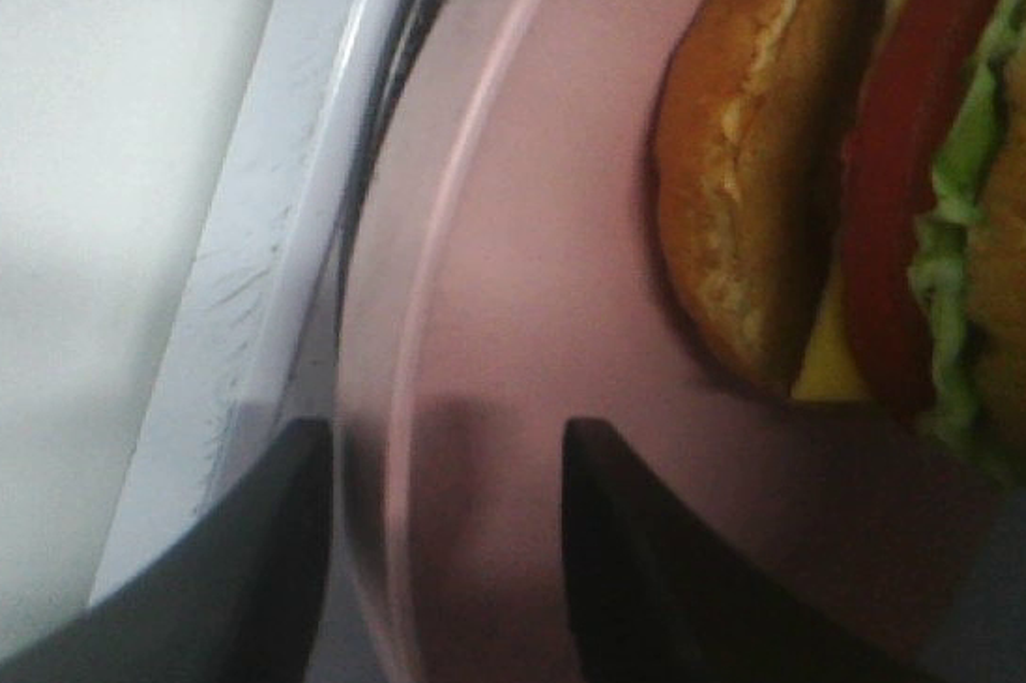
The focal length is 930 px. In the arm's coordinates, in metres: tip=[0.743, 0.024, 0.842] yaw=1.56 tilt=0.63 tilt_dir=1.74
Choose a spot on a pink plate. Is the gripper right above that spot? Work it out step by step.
Pink plate: pixel (512, 313)
Spot straight below the gripper: (320, 391)
Error right in the picture ~ 0.033 m
Error up in the picture ~ 0.008 m
Picture right, in the arm's axes = (cos(yaw), sin(yaw)) = (cos(1.56), sin(1.56)) = (0.011, 1.000)
Picture up, in the arm's axes = (-sin(yaw), cos(yaw)) = (-1.000, 0.011)
Move = error right * picture right + error up * picture up = 0.033 * (0.011, 1.000) + 0.008 * (-1.000, 0.011) = (-0.008, 0.033) m
New position = tip + move = (0.743, 0.024) + (-0.008, 0.033) = (0.735, 0.057) m
Length of the move = sqrt((-0.008)**2 + 0.033**2) = 0.034 m
Lined up (within 0.02 m)? 0.034 >= 0.02, so no
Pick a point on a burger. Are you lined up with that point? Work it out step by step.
Burger: pixel (882, 266)
Spot straight below the gripper: (320, 391)
Error right in the picture ~ 0.061 m
Error up in the picture ~ 0.024 m
Picture right, in the arm's axes = (cos(yaw), sin(yaw)) = (cos(1.56), sin(1.56)) = (0.011, 1.000)
Picture up, in the arm's axes = (-sin(yaw), cos(yaw)) = (-1.000, 0.011)
Move = error right * picture right + error up * picture up = 0.061 * (0.011, 1.000) + 0.024 * (-1.000, 0.011) = (-0.023, 0.061) m
New position = tip + move = (0.743, 0.024) + (-0.023, 0.061) = (0.720, 0.085) m
Length of the move = sqrt((-0.023)**2 + 0.061**2) = 0.065 m
Lined up (within 0.02 m)? 0.065 >= 0.02, so no
